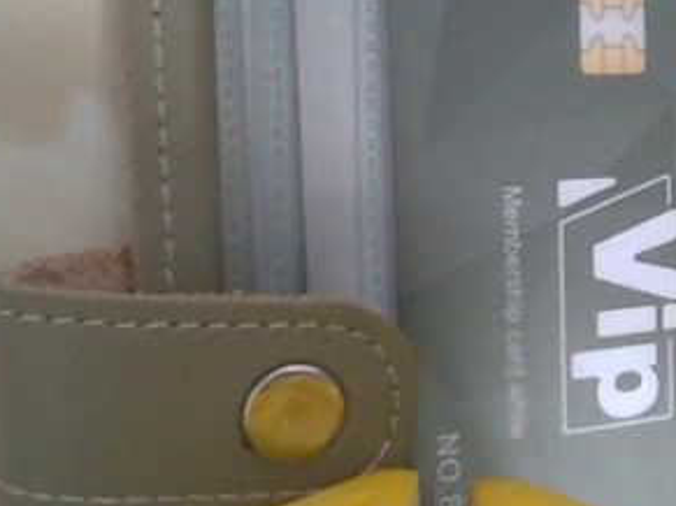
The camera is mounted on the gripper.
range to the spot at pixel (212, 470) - 9 cm.
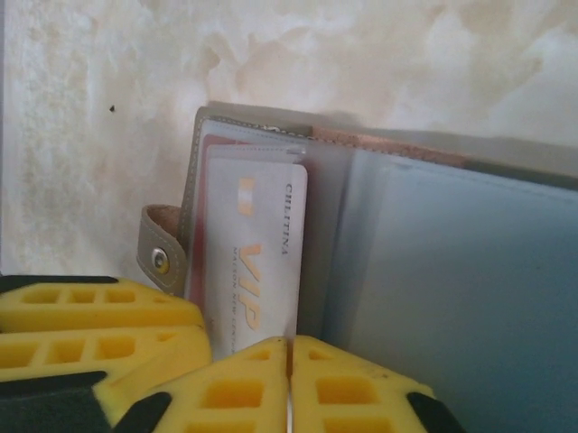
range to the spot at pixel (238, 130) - 12 cm.
